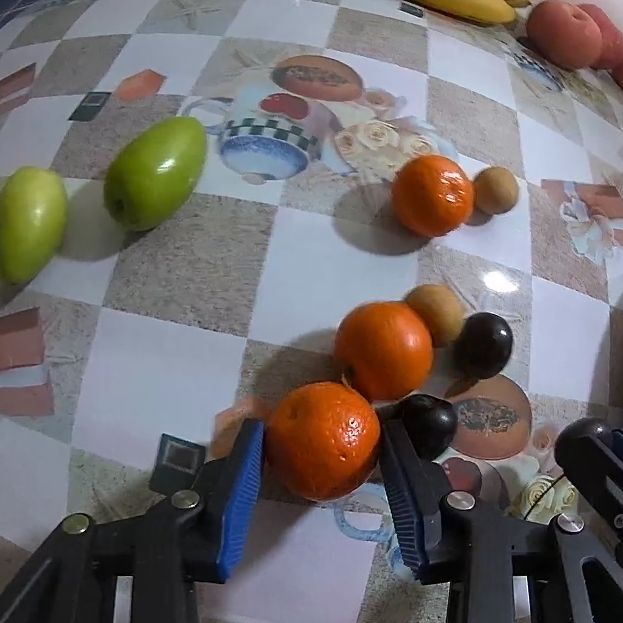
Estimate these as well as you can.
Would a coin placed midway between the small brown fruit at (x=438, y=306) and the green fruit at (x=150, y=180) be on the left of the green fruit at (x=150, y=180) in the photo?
No
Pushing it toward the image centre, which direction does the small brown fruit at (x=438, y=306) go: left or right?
Left
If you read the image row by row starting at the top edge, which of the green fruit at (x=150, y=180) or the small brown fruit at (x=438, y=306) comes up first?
The green fruit
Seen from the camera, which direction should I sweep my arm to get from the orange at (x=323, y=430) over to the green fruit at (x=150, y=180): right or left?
Left
